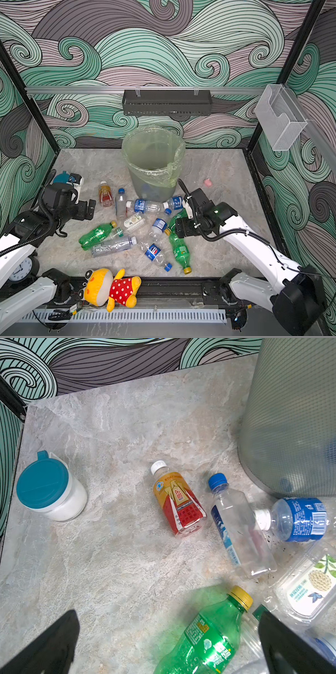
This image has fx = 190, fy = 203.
(1) So if I just push forward from here, do I pass within 2 inches of the orange-red bottle at (178, 504)? Answer yes or no.
Solution: yes
(2) Report the distance the orange-red bottle at (178, 504) lies ahead of the fingertips along the gripper's heading.
Solution: roughly 8.0 inches
